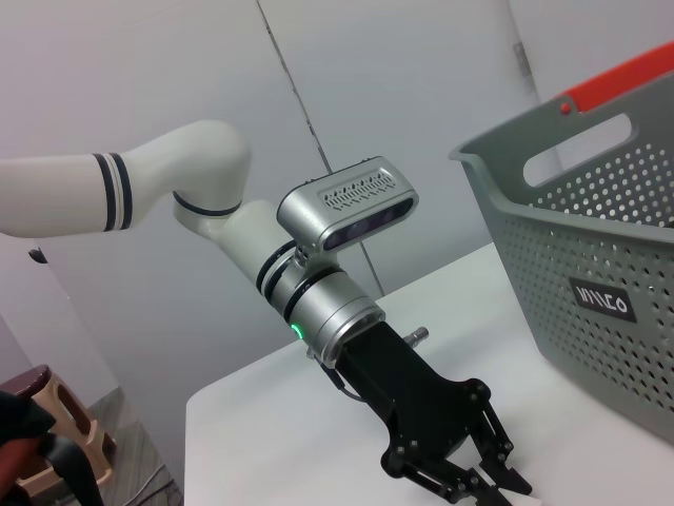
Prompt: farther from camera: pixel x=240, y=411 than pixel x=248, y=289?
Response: no

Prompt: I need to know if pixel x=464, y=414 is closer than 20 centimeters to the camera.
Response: no

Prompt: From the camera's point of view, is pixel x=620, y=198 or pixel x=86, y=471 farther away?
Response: The farther one is pixel x=86, y=471.

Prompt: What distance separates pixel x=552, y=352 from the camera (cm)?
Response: That's 50.8 centimeters.

